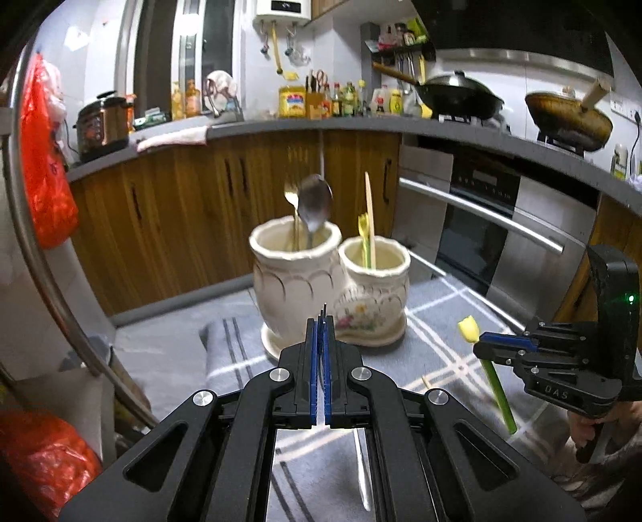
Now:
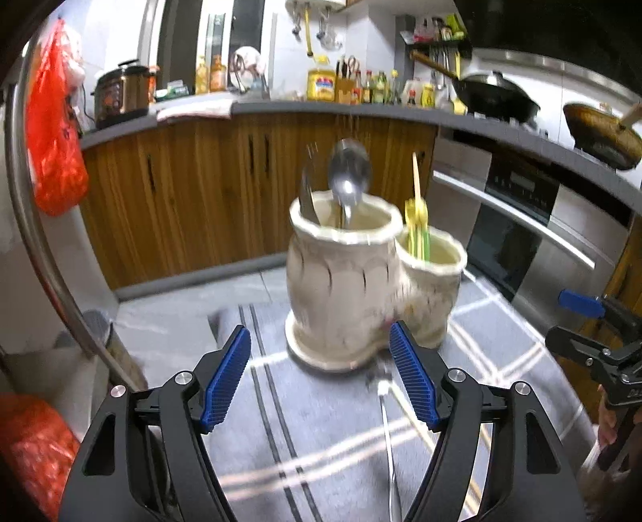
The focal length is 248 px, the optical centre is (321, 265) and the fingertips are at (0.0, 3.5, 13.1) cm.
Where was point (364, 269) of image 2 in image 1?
[310, 280]
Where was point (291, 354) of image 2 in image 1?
[268, 357]
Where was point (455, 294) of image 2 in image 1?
[402, 292]
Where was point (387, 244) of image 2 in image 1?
[329, 257]
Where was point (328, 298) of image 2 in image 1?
[285, 306]
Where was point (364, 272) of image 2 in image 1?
[309, 282]
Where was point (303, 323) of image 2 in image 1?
[273, 329]
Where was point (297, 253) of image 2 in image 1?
[258, 272]
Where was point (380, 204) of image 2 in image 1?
[326, 224]
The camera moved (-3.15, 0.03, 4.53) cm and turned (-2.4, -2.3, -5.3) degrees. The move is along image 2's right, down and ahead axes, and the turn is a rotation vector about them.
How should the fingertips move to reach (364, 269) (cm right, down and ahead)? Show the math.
Match in image 1: (310, 280)
Lens distortion: small
Without the rotation = (310, 280) rotated by (2.4, 2.3, 5.3) degrees = (319, 269)
Parallax in x = 319 - 364 = -45 px
Pixels from centre = 319 - 321 = -2 px
Depth = (focal length × move right - pixels from centre × move ahead) / parallax = (248 × (-3.15) - (-2) × 4.53) / (-45) = (-781.2 - (-9.06)) / (-45) = -772.14 / (-45) = 17.2 cm
Right of the camera = (x - centre x) × depth / focal length = (364 - 321) × 17.2 / 248 = 3.0 cm
Down from the camera = (y - centre y) × depth / focal length = (269 - 265) × 17.2 / 248 = 0.3 cm
Offset = (right, down, depth) - fingertips = (3.0, 0.3, 17.2) - (0.0, 3.5, 13.1) = (3.0, -3.2, 4.1) cm
Is that point where the fingertips would close? no
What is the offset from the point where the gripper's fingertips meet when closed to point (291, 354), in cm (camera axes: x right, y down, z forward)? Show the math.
Match in image 1: (268, 357)
Lens distortion: too large to triangulate
Depth by eye ≈ 25.3 cm
Right of the camera ≈ -3.2 cm
Down from the camera ≈ 9.6 cm
Offset = (right, down, depth) - fingertips = (-3.2, 9.6, 25.3) - (0.0, 3.5, 13.1) = (-3.2, 6.1, 12.2) cm
Is that point where the fingertips would close? no
